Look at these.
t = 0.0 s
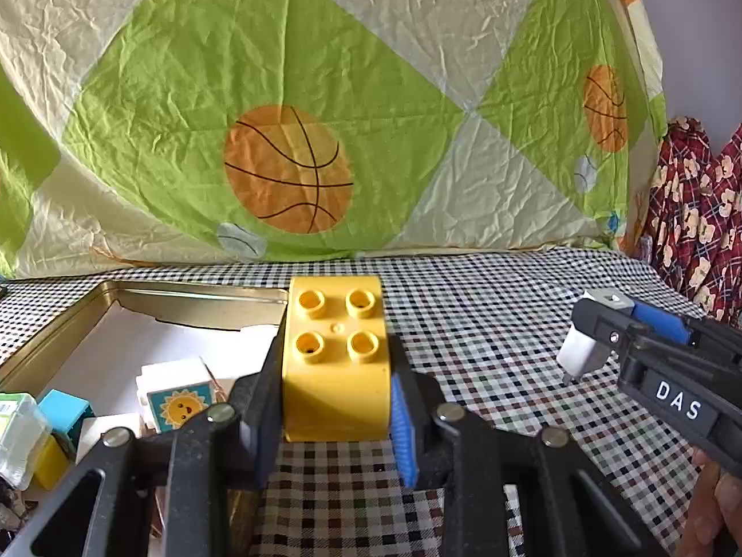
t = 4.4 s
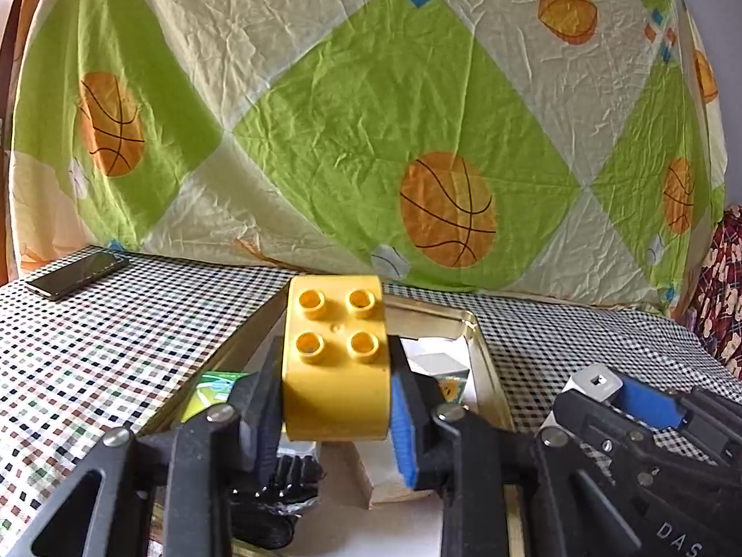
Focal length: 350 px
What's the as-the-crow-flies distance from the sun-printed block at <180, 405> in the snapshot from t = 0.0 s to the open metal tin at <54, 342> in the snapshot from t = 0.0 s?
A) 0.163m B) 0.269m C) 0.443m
A
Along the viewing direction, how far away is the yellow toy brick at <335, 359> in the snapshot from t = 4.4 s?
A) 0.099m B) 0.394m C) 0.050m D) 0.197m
A
